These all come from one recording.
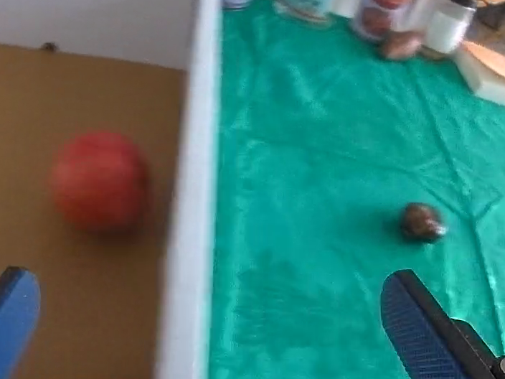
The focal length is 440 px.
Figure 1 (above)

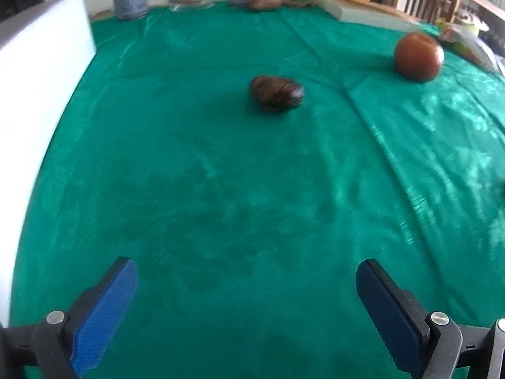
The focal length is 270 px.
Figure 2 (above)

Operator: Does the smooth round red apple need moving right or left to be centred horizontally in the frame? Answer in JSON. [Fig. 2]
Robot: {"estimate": "left"}
